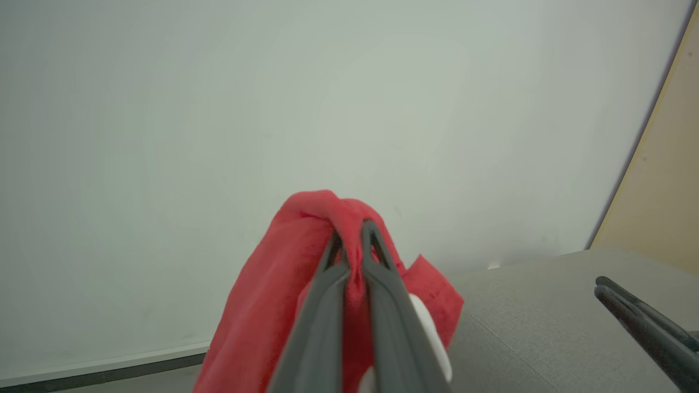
Q: Which is nearest the camera out of point (496,353) and point (430,41)? Reply in plain English.
A: It's point (496,353).
Q: What's the z-distance of point (102,83) from the camera? Reply in plain English.
A: Around 42.3cm.
Q: Which has the larger distance to the camera, point (396,71) or point (84,43)? Reply in plain English.
A: It's point (396,71).
Q: What's the distance from my viewpoint to point (550,203)? Reply in plain English.
A: Roughly 111.0cm.
Q: I'd like the distance from the camera to point (518,170). Reply in plain English.
A: I'd estimate 94.3cm.
Q: How distant is point (550,203) from point (496,353)? Reply in plain English.
A: It's about 89.0cm.
